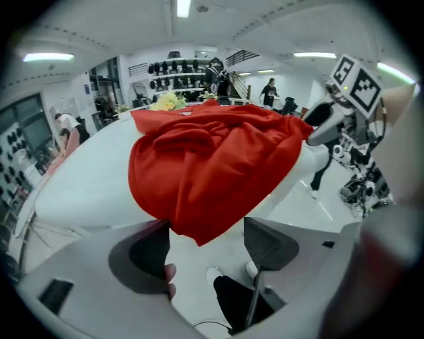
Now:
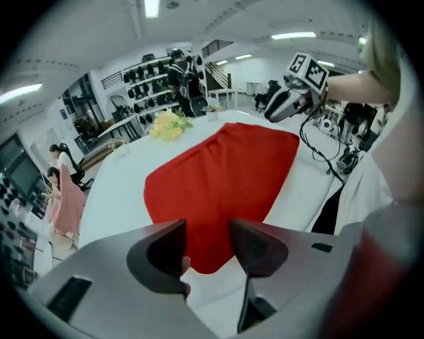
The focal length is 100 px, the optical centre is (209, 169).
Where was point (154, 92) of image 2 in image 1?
[174, 87]
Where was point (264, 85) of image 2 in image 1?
[281, 101]
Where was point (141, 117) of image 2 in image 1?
hidden
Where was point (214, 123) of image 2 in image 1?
hidden
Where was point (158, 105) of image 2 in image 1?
hidden
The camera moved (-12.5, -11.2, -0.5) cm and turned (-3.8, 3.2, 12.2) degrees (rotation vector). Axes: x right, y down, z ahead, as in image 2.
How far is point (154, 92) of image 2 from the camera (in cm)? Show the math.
Match in image 1: (174, 87)
Lens distortion: too large to triangulate
Depth ≈ 197.2 cm
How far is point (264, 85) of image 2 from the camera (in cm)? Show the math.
Match in image 1: (281, 101)
Lens distortion: too large to triangulate
Depth ≈ 360.0 cm
